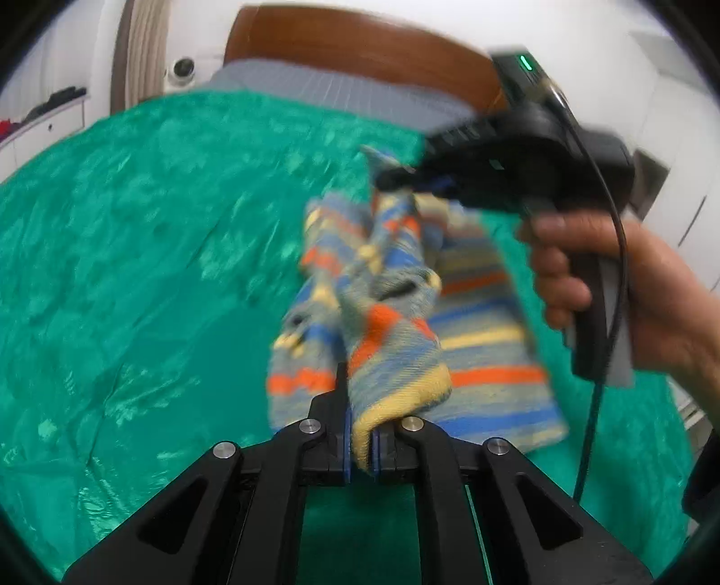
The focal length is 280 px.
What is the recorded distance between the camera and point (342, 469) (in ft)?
0.21

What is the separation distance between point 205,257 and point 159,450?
136 mm

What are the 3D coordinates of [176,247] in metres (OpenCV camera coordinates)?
(-0.137, -0.038, 0.180)

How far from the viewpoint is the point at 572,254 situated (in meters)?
0.11

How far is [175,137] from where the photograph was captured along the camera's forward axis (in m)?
0.34

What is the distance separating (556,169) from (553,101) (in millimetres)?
50

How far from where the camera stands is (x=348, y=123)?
62.5cm

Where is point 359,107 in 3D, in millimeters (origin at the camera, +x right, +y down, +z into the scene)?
(18, -776, 943)

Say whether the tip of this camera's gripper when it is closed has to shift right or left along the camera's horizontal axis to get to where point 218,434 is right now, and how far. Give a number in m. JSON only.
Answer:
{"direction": "left", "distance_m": 0.063}

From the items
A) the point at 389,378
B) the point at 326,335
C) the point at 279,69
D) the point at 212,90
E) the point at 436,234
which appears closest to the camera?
the point at 389,378

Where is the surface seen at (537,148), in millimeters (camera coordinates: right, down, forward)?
(82, -67, 92)

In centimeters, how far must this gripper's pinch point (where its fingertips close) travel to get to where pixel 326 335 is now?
2.2

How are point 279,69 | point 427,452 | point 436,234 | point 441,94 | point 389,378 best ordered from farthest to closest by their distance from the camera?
point 441,94, point 279,69, point 436,234, point 389,378, point 427,452

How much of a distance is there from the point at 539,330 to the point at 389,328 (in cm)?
21.0

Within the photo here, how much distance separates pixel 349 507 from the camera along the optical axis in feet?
0.33

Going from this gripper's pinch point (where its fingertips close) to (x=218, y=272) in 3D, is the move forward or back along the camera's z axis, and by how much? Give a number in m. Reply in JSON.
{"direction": "forward", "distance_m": 0.045}

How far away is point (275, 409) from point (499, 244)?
1.070ft

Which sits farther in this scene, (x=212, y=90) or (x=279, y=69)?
(x=279, y=69)

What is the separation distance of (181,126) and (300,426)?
1.867 ft

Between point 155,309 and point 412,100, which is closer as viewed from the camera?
point 155,309

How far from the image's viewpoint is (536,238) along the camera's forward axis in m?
0.13

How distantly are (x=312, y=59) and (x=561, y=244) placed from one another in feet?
5.61

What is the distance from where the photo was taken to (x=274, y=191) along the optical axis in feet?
0.88

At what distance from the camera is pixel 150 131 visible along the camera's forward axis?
1.131 ft

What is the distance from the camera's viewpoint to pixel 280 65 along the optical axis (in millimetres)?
1093

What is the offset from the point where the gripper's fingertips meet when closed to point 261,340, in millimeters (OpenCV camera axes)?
(-53, -10, 19)
